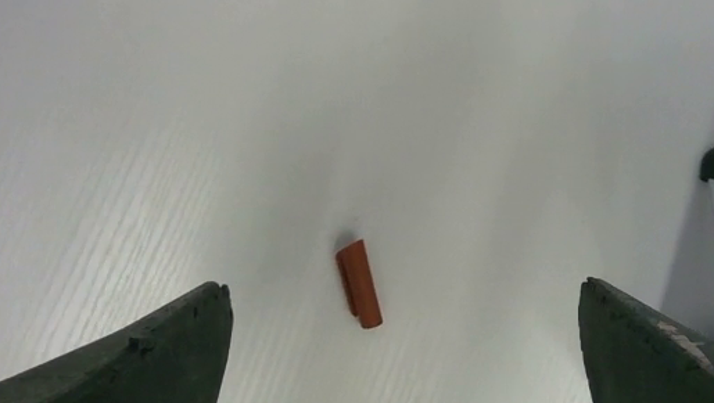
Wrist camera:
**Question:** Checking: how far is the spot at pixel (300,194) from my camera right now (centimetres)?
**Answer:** Looks like 28.7 cm.

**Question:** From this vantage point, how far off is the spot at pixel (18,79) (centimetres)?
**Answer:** Looks like 26.9 cm.

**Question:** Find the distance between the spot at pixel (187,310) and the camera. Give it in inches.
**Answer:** Depth: 4.8 in.

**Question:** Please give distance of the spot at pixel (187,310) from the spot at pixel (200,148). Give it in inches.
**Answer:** Roughly 6.6 in.

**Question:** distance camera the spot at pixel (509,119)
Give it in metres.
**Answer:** Estimated at 0.306 m.

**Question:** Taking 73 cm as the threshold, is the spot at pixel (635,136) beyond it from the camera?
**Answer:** No

